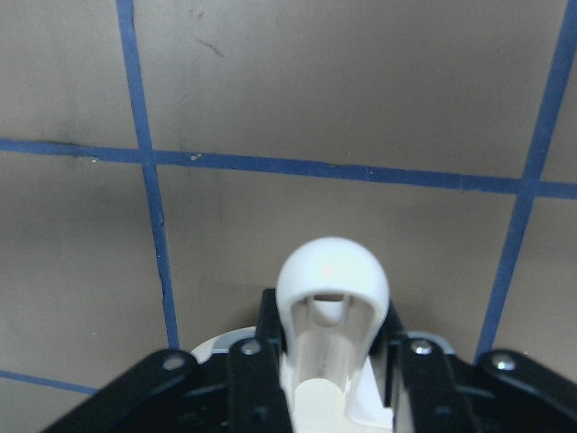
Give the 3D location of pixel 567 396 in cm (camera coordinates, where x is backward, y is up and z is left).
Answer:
(-9.0, -3.9, -6.0)

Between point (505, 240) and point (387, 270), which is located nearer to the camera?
point (505, 240)

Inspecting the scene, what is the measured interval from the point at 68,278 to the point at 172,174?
0.14 m

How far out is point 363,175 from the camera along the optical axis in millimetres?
260

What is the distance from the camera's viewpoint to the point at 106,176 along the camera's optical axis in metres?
0.30

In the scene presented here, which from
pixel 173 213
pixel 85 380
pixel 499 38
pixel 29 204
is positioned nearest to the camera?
pixel 499 38

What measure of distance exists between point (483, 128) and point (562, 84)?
4.3cm

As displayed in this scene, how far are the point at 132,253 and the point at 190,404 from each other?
24.0 centimetres

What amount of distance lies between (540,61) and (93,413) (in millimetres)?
247

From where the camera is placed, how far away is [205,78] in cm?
25.9

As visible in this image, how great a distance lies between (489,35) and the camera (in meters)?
0.22

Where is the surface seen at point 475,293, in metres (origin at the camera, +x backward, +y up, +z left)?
(-0.273, -0.050, -0.122)

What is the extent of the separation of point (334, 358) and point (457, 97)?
0.16 metres

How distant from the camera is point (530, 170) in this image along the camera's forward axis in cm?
23.8

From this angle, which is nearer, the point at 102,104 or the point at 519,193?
the point at 519,193

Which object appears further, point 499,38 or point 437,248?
point 437,248

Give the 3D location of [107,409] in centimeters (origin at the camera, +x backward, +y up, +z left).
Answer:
(-8.5, -3.9, 3.7)

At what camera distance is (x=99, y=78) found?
0.27m

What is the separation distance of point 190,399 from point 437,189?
0.20 m

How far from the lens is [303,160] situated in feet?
0.87

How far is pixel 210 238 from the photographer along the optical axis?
0.984 feet

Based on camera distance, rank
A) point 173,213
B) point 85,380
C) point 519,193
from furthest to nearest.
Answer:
point 85,380, point 173,213, point 519,193

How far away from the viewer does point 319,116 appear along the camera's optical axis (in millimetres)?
252
